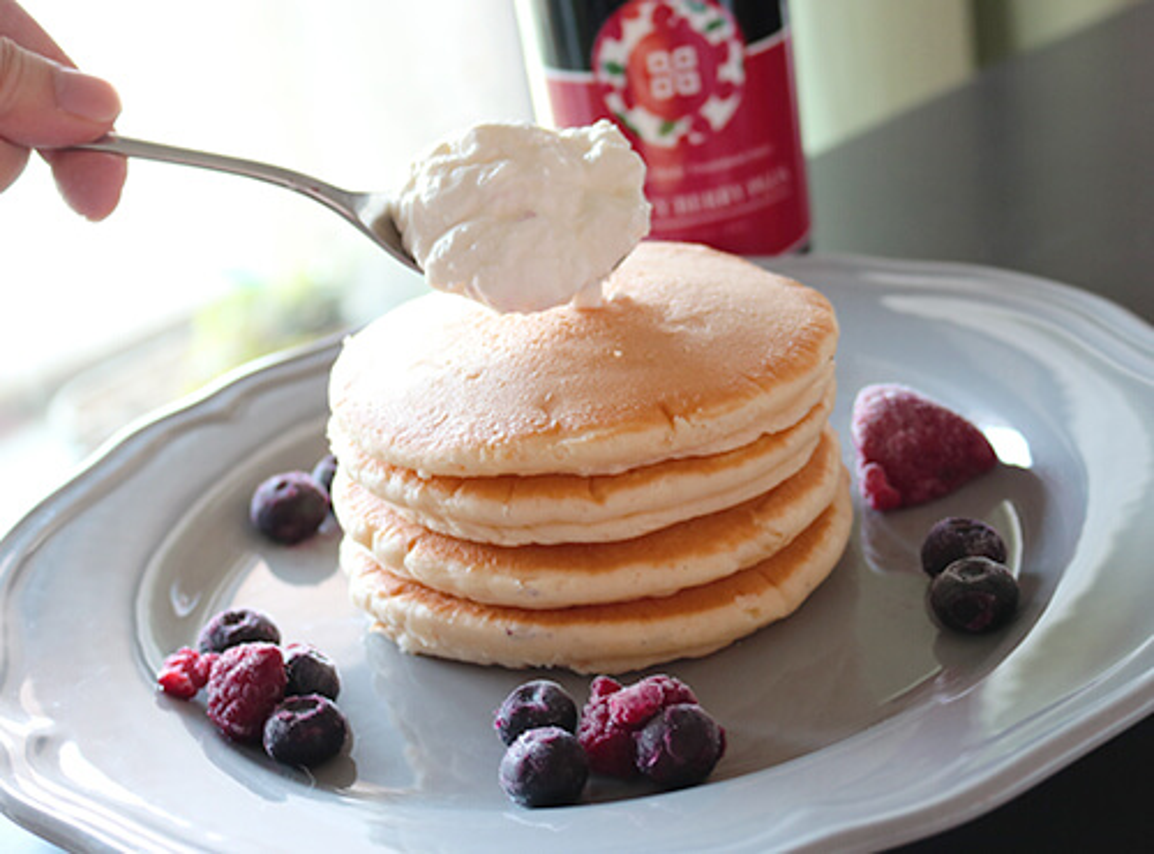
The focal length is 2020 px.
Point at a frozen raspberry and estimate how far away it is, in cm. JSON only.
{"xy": [912, 448], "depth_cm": 41.4}
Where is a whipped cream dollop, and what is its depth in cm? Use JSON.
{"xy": [525, 213], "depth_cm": 38.5}
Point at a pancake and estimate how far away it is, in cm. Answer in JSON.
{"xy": [601, 622], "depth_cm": 37.9}
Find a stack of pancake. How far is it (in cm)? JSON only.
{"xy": [594, 465], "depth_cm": 36.8}
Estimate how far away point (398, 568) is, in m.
0.392
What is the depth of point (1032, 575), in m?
0.383
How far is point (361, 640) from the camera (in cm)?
40.1
